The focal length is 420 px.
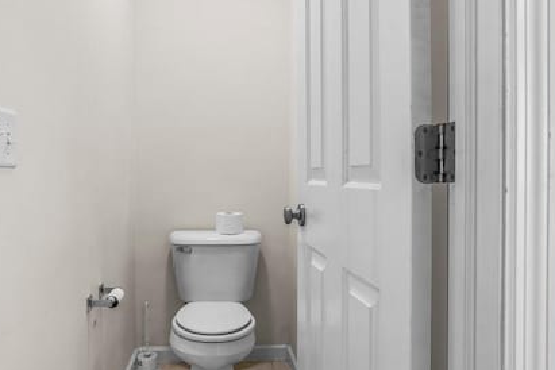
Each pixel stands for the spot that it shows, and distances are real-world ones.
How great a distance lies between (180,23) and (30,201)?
1.56 meters

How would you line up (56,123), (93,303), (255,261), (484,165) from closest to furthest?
1. (484,165)
2. (56,123)
3. (93,303)
4. (255,261)

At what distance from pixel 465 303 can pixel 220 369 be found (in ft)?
4.09

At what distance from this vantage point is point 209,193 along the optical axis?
2.22 metres

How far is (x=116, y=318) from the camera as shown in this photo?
1719mm

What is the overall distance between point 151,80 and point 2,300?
1.60 m

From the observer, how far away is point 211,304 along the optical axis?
1.86 metres

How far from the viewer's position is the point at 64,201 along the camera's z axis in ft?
3.68

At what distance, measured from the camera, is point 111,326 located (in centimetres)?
163

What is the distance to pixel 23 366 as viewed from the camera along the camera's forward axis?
876 millimetres

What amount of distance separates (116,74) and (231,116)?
671 millimetres

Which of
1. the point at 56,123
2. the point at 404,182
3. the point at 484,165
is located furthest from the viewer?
the point at 56,123

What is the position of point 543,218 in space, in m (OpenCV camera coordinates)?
(0.31, 0.04, 0.52)

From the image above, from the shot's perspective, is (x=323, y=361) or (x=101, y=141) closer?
(x=323, y=361)

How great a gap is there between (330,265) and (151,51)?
65.3 inches

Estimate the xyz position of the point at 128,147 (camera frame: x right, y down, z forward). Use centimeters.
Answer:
(-76, -19, 205)

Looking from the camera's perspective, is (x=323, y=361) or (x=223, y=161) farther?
(x=223, y=161)

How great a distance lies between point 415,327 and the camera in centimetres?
66

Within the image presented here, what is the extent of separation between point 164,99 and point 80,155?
99 cm

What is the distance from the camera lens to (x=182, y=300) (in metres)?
2.13

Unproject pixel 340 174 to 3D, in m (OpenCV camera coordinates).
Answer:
(0.14, -0.02, 0.93)

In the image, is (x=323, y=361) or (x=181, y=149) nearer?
(x=323, y=361)

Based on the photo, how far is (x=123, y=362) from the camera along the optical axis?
1.86 meters
